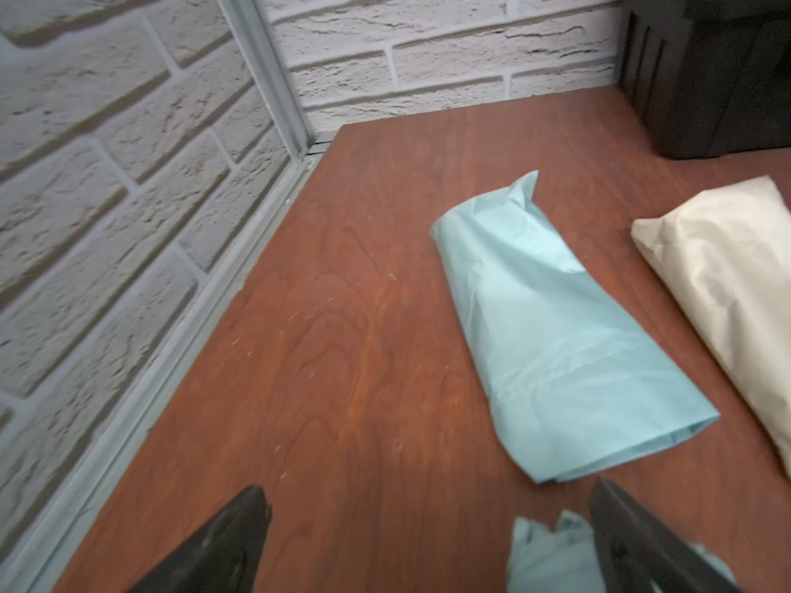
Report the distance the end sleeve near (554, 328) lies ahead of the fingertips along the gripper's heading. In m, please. ~0.075 m
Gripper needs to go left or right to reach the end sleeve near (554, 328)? Right
